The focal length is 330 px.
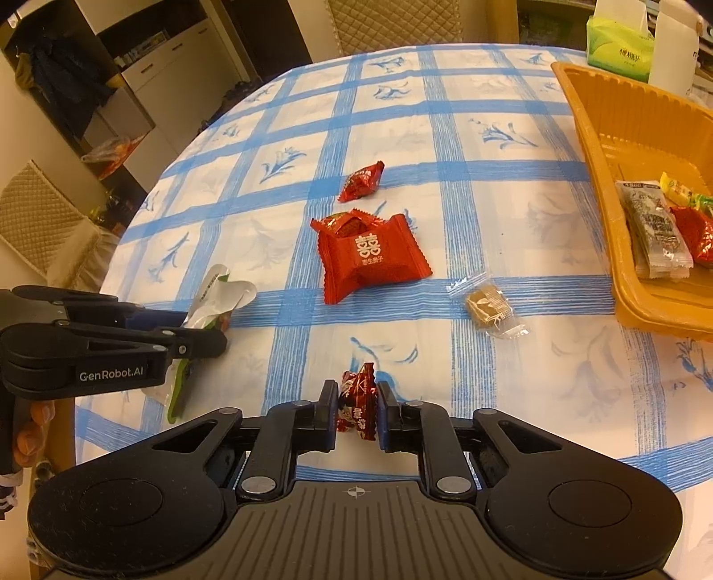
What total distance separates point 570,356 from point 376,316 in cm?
12.0

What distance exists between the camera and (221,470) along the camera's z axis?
68 millimetres

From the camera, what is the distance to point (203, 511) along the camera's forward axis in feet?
0.152

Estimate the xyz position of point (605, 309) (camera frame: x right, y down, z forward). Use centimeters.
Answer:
(15.5, 0.0, 16.5)

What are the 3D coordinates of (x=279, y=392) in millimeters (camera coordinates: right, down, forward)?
(-47, 51, 197)

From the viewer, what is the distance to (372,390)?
0.130m

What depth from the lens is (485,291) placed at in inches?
7.18

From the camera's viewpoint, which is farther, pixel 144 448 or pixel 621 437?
pixel 621 437

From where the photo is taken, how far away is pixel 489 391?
0.165 metres

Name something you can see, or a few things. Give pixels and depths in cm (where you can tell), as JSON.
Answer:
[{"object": "small red candy", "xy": [341, 223], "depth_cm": 22.1}, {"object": "small dark-red candy", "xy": [357, 402], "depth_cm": 13.0}, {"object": "yellow-green packet", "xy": [682, 192]}, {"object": "grey printed packet", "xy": [655, 232]}, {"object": "red sweet", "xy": [695, 237]}]

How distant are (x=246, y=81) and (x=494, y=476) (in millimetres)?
3385

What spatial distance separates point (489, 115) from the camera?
282 mm

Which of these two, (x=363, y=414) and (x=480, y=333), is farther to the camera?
(x=480, y=333)

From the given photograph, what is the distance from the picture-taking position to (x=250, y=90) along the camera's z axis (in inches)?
92.11

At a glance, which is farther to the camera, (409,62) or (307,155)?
(409,62)

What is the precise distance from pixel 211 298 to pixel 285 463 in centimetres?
17.1

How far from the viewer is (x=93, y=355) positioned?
0.356ft

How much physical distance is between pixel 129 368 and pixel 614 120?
16.76 inches
